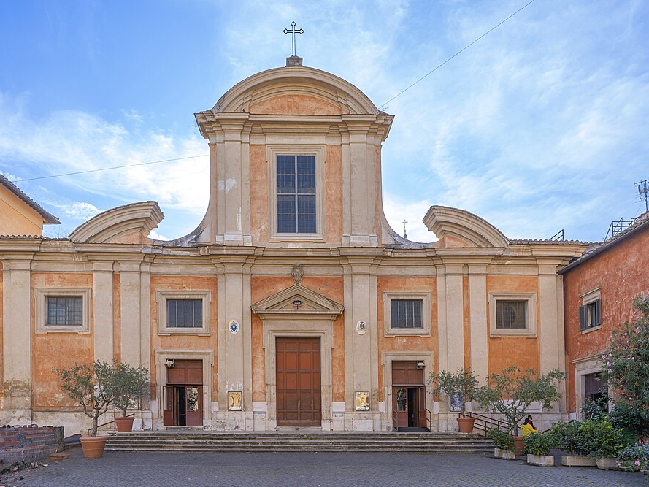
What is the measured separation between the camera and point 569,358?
24.7 metres

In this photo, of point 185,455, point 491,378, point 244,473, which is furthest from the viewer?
point 491,378

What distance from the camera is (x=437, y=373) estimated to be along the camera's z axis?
24355 millimetres

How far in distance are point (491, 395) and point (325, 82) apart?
1075 cm

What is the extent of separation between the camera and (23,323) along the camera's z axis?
23.6 m

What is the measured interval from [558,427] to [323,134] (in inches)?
453

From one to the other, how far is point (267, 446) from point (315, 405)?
11.2 ft

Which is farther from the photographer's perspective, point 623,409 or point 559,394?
point 559,394

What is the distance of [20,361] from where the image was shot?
23372 millimetres

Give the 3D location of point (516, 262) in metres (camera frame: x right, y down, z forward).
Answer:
(6.03, 0.60, 24.85)

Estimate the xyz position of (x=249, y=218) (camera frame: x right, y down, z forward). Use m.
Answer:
(-2.35, -0.77, 24.68)

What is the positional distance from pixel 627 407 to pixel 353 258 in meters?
9.53

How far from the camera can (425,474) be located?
17.1 metres

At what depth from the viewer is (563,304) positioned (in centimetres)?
2501

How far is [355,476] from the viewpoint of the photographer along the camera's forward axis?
1681 centimetres

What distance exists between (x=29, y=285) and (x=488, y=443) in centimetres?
1416

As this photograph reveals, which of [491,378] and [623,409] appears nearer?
[623,409]

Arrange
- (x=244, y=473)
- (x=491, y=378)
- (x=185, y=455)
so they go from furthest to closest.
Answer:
(x=491, y=378)
(x=185, y=455)
(x=244, y=473)

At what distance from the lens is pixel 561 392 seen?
960 inches

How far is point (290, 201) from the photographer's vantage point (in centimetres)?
2510

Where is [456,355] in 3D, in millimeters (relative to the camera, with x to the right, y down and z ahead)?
(4072, 3465, 24385)

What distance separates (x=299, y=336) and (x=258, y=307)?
1597 millimetres

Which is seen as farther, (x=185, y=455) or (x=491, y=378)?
(x=491, y=378)
